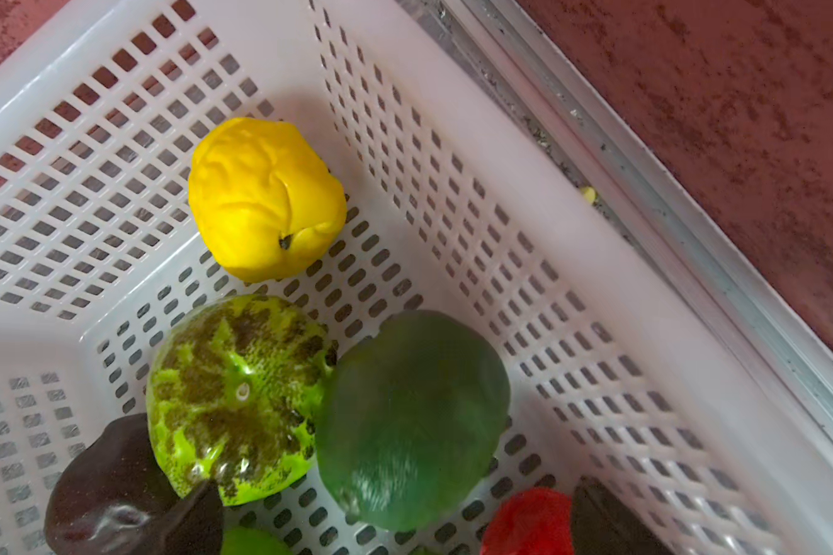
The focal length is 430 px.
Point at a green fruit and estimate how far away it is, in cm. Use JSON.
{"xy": [244, 359], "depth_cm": 15.7}
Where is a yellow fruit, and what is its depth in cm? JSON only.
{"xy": [266, 194], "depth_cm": 17.1}
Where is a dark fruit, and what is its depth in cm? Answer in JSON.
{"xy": [114, 490], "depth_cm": 16.8}
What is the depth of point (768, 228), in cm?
21.2
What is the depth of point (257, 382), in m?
0.15
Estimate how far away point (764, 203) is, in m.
0.21
